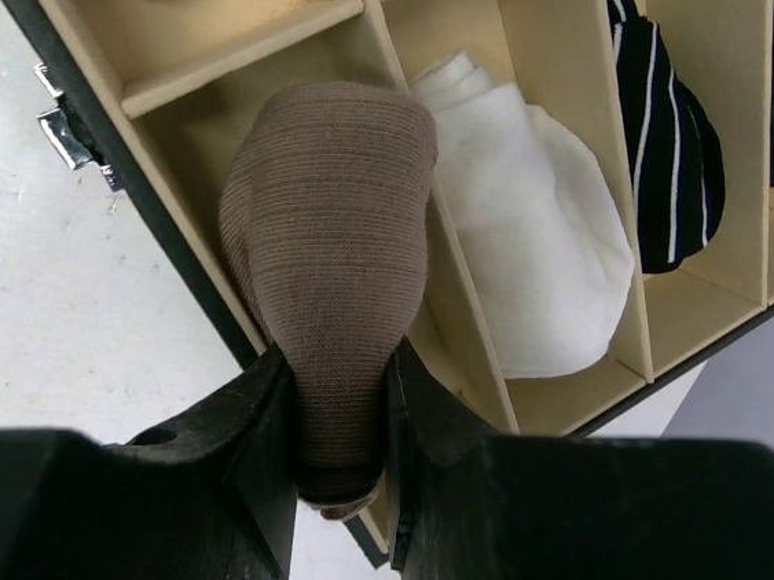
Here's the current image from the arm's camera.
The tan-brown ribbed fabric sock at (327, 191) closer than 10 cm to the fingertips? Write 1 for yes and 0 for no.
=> 1
